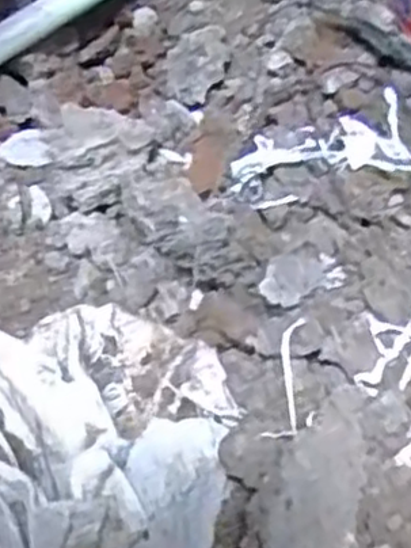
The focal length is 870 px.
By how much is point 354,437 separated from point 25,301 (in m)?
0.221

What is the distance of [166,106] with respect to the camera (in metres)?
0.549

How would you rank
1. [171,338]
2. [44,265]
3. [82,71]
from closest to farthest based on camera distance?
1. [171,338]
2. [44,265]
3. [82,71]

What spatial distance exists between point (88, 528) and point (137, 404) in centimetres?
14.0

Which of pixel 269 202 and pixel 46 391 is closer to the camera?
pixel 46 391

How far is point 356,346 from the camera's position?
0.452 metres

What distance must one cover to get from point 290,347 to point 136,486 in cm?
10.5

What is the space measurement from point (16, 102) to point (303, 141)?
0.619 feet

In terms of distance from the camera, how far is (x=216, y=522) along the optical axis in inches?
16.21

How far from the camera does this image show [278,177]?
19.69 inches

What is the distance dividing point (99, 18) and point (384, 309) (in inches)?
11.05

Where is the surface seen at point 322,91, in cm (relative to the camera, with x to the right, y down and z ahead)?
(7.2, -11.3, 52.9)

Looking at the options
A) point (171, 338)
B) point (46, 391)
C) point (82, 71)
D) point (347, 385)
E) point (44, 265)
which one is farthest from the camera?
point (82, 71)

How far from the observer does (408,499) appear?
0.402 meters

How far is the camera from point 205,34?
0.564m

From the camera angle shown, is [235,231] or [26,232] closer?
[235,231]

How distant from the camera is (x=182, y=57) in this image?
56.0cm

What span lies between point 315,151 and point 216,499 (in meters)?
0.202

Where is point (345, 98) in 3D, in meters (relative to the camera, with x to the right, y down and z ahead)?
(0.086, -0.109, 0.529)

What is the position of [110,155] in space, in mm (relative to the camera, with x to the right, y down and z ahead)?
(-57, -72, 522)

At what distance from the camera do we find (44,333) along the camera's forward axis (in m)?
0.455

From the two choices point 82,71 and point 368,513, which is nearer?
point 368,513

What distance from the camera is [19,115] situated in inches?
22.16
